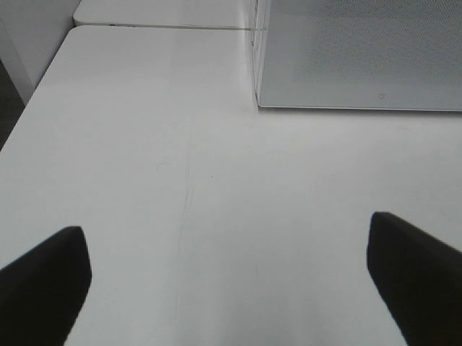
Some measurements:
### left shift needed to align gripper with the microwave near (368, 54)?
no

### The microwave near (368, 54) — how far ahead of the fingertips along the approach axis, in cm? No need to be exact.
37 cm

